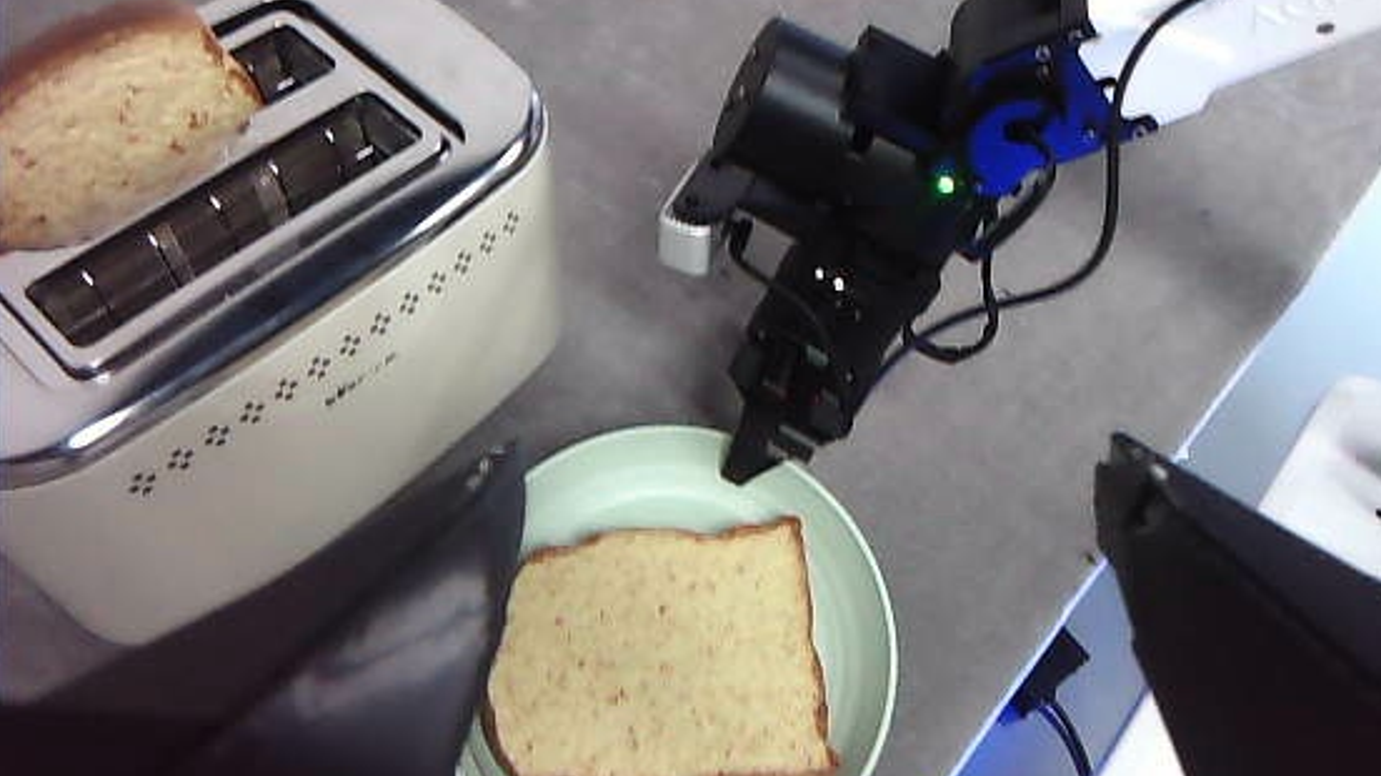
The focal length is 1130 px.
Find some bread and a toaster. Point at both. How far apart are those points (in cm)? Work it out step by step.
Bread: at (661, 652), depth ≈ 49.8 cm
Toaster: at (296, 374), depth ≈ 40.5 cm
Offset in the image plane ≈ 17.6 cm
Depth offset = 49.8 - 40.5 = 9.3 cm
Total distance = √(offset in the image plane² + depth offset²) = √(17.6² + 9.3²) = 19.9 cm
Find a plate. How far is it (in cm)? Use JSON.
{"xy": [856, 612], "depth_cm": 52.0}
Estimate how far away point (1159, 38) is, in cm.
38.0
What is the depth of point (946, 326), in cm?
63.6
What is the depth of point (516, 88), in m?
0.47
